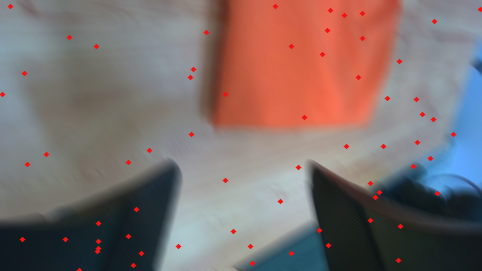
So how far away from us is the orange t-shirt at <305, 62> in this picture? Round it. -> 0.21m
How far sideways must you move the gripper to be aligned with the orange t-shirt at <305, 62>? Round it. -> right by 0.05m
